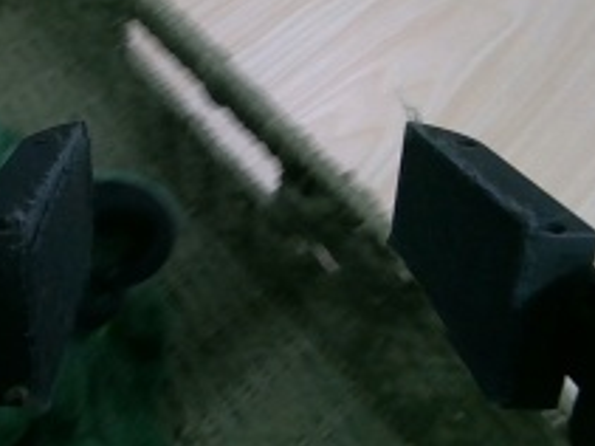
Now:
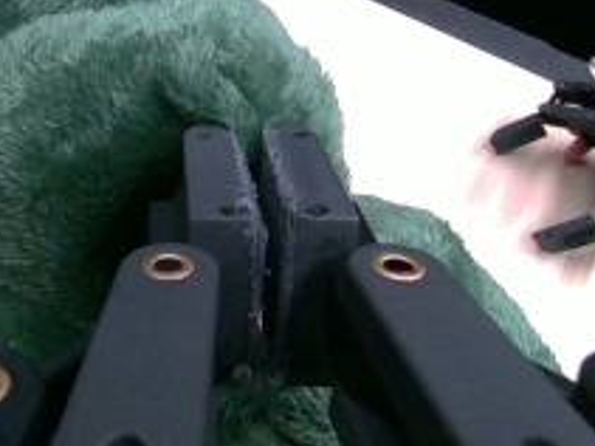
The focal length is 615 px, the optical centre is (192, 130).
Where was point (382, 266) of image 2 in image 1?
on the gripper
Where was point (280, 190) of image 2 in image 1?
on the gripper
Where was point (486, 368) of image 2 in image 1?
on the gripper
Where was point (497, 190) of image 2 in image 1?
out of view
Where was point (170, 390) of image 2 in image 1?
on the gripper
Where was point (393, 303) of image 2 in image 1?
on the gripper
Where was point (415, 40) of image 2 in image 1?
out of view
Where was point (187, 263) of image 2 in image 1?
on the gripper
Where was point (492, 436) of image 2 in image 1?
on the gripper
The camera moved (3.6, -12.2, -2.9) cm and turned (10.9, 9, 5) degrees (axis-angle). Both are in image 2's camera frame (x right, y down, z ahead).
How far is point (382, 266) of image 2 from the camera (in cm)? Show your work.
Match in image 1: it moves with the camera, so can't triangulate
Depth by eye ≈ 7.2 cm
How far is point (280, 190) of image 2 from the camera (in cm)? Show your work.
Match in image 1: it moves with the camera, so can't triangulate
Depth by eye ≈ 8.7 cm
